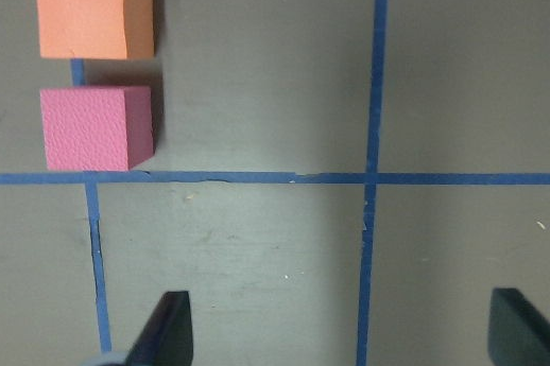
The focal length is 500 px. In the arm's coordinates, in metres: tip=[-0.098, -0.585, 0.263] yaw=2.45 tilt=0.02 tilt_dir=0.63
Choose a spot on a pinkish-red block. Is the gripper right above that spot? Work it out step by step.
Pinkish-red block: pixel (96, 125)
Going straight down, the gripper lands at: (326, 154)
Error right in the picture ~ -0.164 m
Error up in the picture ~ 0.034 m
Picture right, in the arm's axes = (cos(yaw), sin(yaw)) = (cos(2.45), sin(2.45)) = (-0.770, 0.638)
Picture up, in the arm's axes = (-sin(yaw), cos(yaw)) = (-0.638, -0.770)
Move = error right * picture right + error up * picture up = -0.164 * (-0.770, 0.638) + 0.034 * (-0.638, -0.770) = (0.105, -0.131) m
New position = tip + move = (-0.098, -0.585) + (0.105, -0.131) = (0.007, -0.716) m
Distance to move = sqrt(0.105**2 + (-0.131)**2) = 0.168 m
Lined up (within 0.02 m)? 0.168 >= 0.02, so no
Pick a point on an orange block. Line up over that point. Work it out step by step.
Orange block: pixel (96, 11)
Going straight down, the gripper lands at: (326, 154)
Error right in the picture ~ -0.155 m
Error up in the picture ~ 0.112 m
Picture right, in the arm's axes = (cos(yaw), sin(yaw)) = (cos(2.45), sin(2.45)) = (-0.770, 0.638)
Picture up, in the arm's axes = (-sin(yaw), cos(yaw)) = (-0.638, -0.770)
Move = error right * picture right + error up * picture up = -0.155 * (-0.770, 0.638) + 0.112 * (-0.638, -0.770) = (0.048, -0.185) m
New position = tip + move = (-0.098, -0.585) + (0.048, -0.185) = (-0.050, -0.770) m
Distance to move = sqrt(0.048**2 + (-0.185)**2) = 0.191 m
Lined up already (within 0.02 m)? 0.191 >= 0.02, so no
